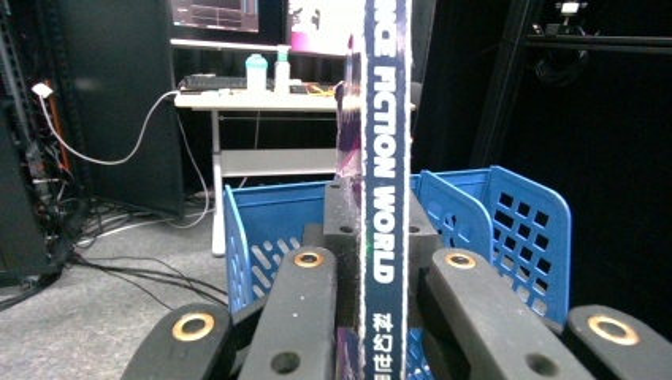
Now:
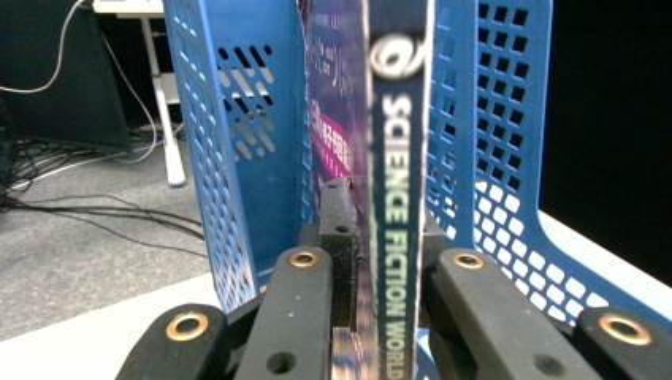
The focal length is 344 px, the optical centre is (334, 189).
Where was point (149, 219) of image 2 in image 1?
[189, 288]
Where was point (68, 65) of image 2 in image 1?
[145, 143]
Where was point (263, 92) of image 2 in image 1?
hidden
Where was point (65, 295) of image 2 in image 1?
[101, 360]
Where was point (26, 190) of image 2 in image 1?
[89, 247]
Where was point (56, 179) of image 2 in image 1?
[115, 238]
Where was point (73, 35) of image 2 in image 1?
[155, 120]
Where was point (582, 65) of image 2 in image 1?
[633, 182]
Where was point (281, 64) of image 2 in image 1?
hidden
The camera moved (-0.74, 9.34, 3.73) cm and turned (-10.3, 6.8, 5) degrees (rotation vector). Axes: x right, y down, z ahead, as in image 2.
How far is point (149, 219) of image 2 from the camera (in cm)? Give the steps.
In image 1: (189, 288)
Lens distortion: small
With the camera's turn undone = (189, 288) rotated by (10.3, -6.8, -5) degrees = (152, 241)
Parallax in y = 241 - 219 = 22 px
Pixels from centre = 241 - 189 = 52 px
Depth = (focal length × move down - pixels from centre × move ahead) / parallax = (344 × 9.34 - 52 × 3.73) / 22 = (3212.96 - 193.96) / 22 = 3019 / 22 = 137.2 cm
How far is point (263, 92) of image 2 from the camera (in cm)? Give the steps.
In image 1: hidden, so can't triangulate
Depth ≈ 25.9 cm
